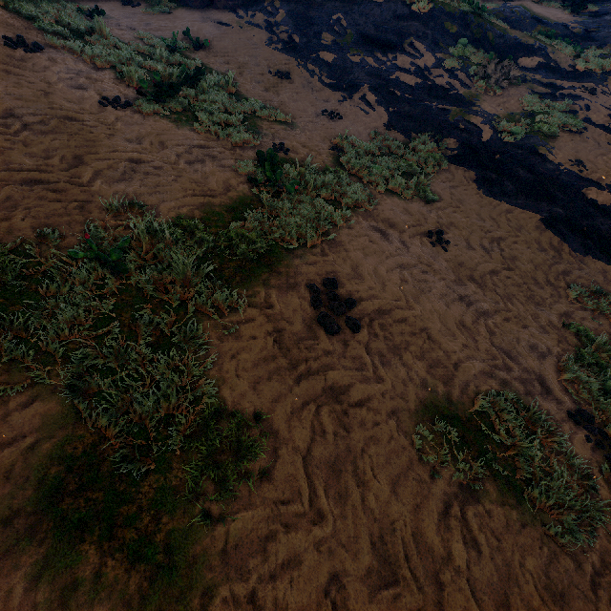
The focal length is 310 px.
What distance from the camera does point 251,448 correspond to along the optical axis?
222 cm

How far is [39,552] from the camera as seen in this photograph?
165 cm

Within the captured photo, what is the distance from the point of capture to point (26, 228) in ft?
10.1

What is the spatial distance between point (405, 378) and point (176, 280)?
258 cm

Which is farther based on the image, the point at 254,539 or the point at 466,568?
the point at 466,568

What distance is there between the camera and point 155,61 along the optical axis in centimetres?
774

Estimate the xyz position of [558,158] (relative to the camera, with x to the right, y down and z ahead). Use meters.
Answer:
(6.34, -3.67, 7.64)

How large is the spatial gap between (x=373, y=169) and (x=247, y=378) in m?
5.94

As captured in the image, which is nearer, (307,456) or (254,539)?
(254,539)

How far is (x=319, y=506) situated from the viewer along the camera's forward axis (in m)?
2.19

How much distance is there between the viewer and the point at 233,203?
454 cm

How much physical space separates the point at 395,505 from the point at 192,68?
36.2ft

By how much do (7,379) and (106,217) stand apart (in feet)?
6.63

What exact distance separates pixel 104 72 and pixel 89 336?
694cm

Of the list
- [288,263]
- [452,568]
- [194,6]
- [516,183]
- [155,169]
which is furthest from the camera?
[194,6]

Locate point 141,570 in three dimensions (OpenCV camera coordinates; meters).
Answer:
(-0.92, 1.49, 1.71)

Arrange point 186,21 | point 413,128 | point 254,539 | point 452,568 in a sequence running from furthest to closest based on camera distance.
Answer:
point 186,21 > point 413,128 > point 452,568 > point 254,539

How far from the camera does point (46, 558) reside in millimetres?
1636

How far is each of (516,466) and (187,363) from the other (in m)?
3.23

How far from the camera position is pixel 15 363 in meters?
2.21

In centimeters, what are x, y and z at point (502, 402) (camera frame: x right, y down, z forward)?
(213, 105, 329)

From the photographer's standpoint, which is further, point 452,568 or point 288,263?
point 288,263

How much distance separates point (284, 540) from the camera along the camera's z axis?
197 cm
